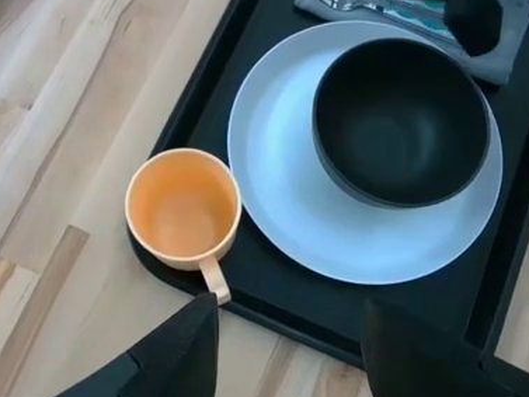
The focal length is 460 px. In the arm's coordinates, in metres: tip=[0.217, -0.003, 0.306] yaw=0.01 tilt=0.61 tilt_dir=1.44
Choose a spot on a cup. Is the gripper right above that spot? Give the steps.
Cup: at (181, 202)
Where the gripper would land: (228, 342)
Gap right in the picture ≈ -0.044 m
Gap up in the picture ≈ 0.120 m
Picture right, in the arm's axes = (cos(yaw), sin(yaw)) = (cos(0.01), sin(0.01)) = (1.000, 0.010)
Picture up, in the arm's axes = (-sin(yaw), cos(yaw)) = (-0.010, 1.000)
Move = gap right * picture right + gap up * picture up = -0.044 * (1.000, 0.010) + 0.120 * (-0.010, 1.000) = (-0.045, 0.120) m
Goal = tip + move = (0.217, -0.003) + (-0.045, 0.120) = (0.172, 0.117) m
Length of the move = sqrt((-0.045)^2 + 0.120^2) = 0.128 m
Lined up (within 0.02 m)? 0.128 >= 0.02, so no
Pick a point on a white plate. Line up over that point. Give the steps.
White plate: at (365, 244)
Where the gripper would land: (228, 342)
Gap right in the picture ≈ 0.129 m
Gap up in the picture ≈ 0.090 m
Picture right, in the arm's axes = (cos(yaw), sin(yaw)) = (cos(0.01), sin(0.01)) = (1.000, 0.010)
Picture up, in the arm's axes = (-sin(yaw), cos(yaw)) = (-0.010, 1.000)
Move = gap right * picture right + gap up * picture up = 0.129 * (1.000, 0.010) + 0.090 * (-0.010, 1.000) = (0.128, 0.091) m
Goal = tip + move = (0.217, -0.003) + (0.128, 0.091) = (0.345, 0.088) m
Length of the move = sqrt(0.128^2 + 0.091^2) = 0.157 m
Lined up to begin with (within 0.02 m)? 0.157 >= 0.02, so no
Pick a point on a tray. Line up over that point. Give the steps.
Tray: at (303, 305)
Where the gripper would land: (228, 342)
Gap right in the picture ≈ 0.068 m
Gap up in the picture ≈ 0.033 m
Picture right, in the arm's axes = (cos(yaw), sin(yaw)) = (cos(0.01), sin(0.01)) = (1.000, 0.010)
Picture up, in the arm's axes = (-sin(yaw), cos(yaw)) = (-0.010, 1.000)
Move = gap right * picture right + gap up * picture up = 0.068 * (1.000, 0.010) + 0.033 * (-0.010, 1.000) = (0.068, 0.034) m
Goal = tip + move = (0.217, -0.003) + (0.068, 0.034) = (0.285, 0.031) m
Length of the move = sqrt(0.068^2 + 0.034^2) = 0.076 m
Lined up to begin with (within 0.02 m)? 0.076 >= 0.02, so no
